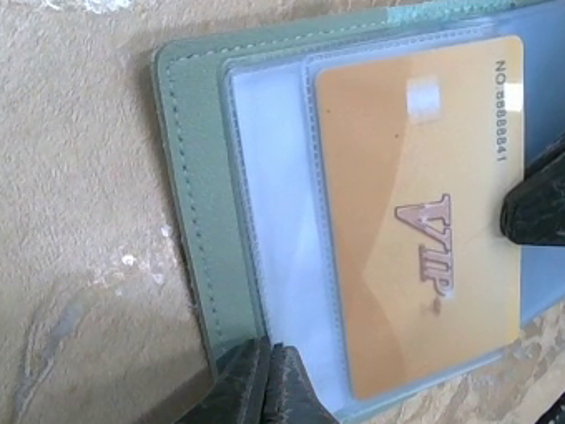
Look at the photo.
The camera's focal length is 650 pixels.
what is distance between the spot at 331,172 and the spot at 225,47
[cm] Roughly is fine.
4 cm

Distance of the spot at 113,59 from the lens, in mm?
128 mm

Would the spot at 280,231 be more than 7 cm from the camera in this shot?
yes

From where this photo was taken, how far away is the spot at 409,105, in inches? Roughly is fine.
6 in

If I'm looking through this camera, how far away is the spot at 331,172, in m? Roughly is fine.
0.15 m

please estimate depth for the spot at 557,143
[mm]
164 mm

